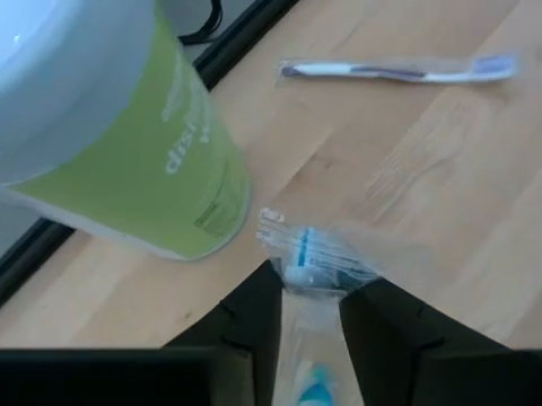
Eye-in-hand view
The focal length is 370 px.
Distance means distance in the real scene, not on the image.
Find the distance between pixel [366, 103] and pixel [82, 254]. A straight line from pixel [366, 103] to pixel [82, 254] would be 266 mm long.
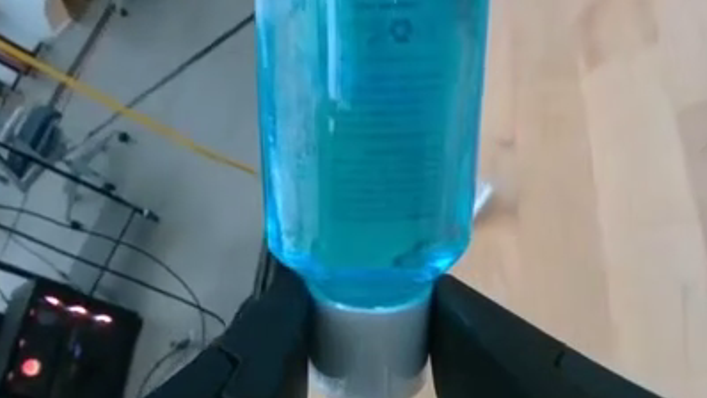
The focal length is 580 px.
Find the distance between pixel [343, 153] and pixel [75, 116]. A straight line from pixel [343, 153] to pixel [75, 116] would be 4859 mm long.
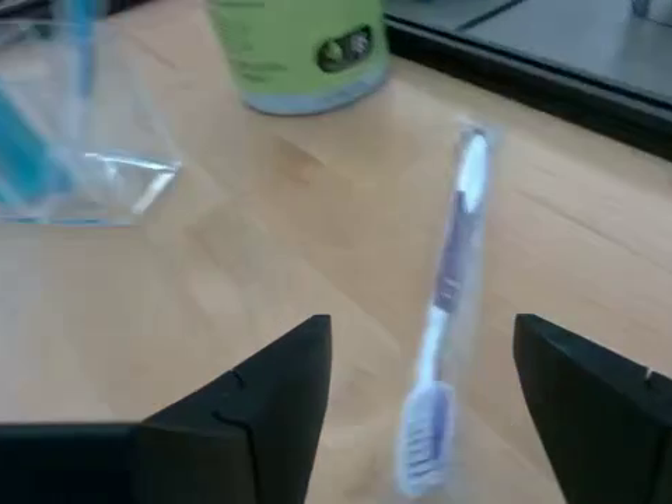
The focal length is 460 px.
Find the distance between pixel [412, 104] and pixel [305, 412]. A straight line from pixel [412, 104] to pixel [305, 412] would be 228 mm long.
